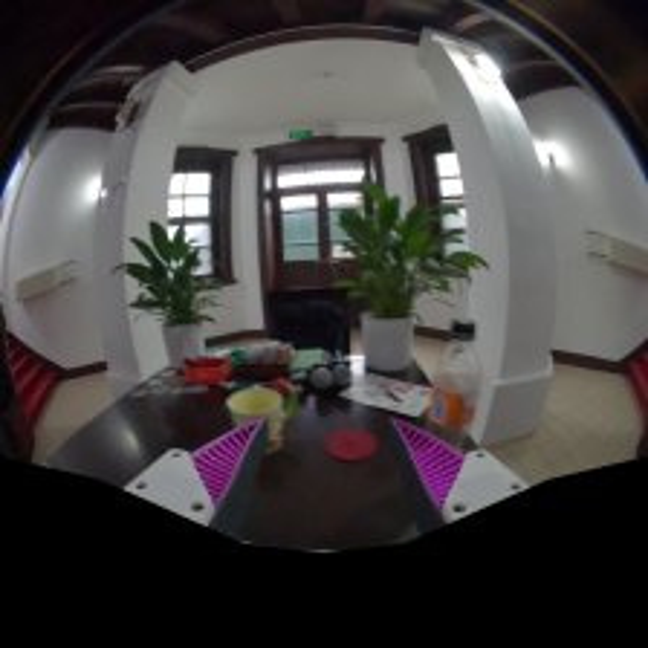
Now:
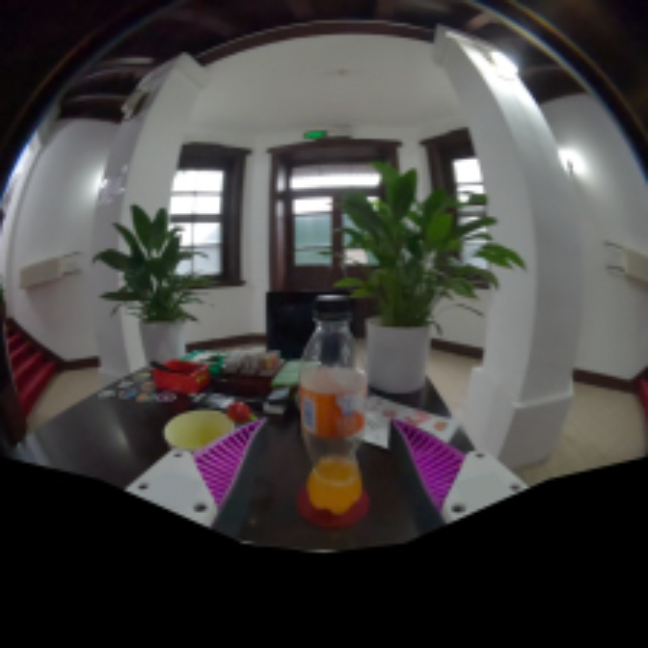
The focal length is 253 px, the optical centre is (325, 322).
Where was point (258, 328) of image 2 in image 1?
[254, 324]
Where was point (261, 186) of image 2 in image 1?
[249, 186]
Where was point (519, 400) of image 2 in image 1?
[498, 378]
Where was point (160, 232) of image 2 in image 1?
[178, 245]
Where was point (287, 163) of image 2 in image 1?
[273, 162]
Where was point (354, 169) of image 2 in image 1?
[338, 166]
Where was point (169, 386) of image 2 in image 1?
[200, 379]
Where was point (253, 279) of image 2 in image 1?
[244, 277]
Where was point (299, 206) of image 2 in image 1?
[286, 204]
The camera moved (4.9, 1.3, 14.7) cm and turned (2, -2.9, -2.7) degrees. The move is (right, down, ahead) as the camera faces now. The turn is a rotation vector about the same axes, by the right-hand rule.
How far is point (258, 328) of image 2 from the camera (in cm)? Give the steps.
In image 1: (254, 324)
Lens distortion: small
Corrected for the turn = (254, 324) rotated by (-2, 2.9, 2.7) degrees = (267, 330)
Shift in x = 267 - 258 = 9 px, too small to triangulate
Depth ≈ 334.2 cm
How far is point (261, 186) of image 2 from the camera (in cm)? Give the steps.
In image 1: (249, 186)
Lens distortion: too large to triangulate
Depth ≈ 288.8 cm
